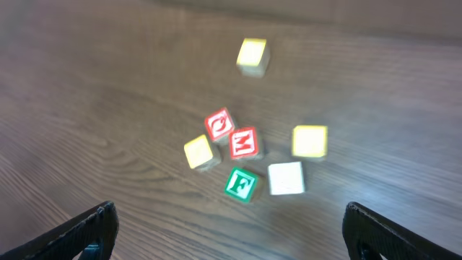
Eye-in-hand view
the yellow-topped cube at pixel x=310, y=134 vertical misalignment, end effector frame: down by 0.03 m
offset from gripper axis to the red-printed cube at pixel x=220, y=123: left by 0.01 m; down by 0.04 m
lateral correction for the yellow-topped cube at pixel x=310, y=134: right by 0.08 m
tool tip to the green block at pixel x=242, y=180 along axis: 0.13 m
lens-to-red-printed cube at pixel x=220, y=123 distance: 0.27 m
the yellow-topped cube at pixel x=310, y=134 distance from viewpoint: 0.23 m
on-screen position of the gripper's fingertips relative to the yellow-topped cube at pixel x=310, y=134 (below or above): below
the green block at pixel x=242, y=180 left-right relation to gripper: right
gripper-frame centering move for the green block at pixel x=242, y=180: right by 0.01 m; down by 0.08 m
